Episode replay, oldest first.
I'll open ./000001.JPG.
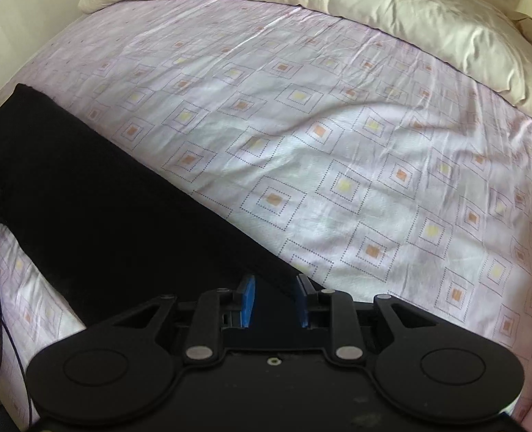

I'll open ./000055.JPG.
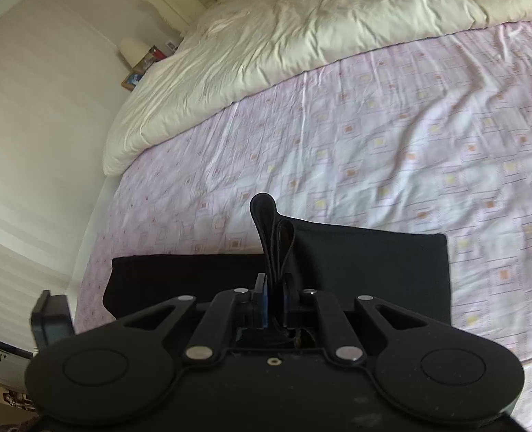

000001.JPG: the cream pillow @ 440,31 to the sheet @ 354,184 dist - 34.3 centimeters
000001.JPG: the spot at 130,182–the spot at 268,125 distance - 13.6 centimeters
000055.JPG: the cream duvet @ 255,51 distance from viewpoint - 50.7 centimeters
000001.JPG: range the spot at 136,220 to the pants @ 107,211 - 3.2 centimeters
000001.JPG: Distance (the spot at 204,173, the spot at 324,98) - 14.7 centimeters
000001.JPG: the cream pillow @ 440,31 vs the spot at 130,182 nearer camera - the spot at 130,182
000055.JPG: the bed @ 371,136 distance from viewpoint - 32.7 centimeters
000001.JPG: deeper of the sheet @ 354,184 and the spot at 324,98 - the spot at 324,98
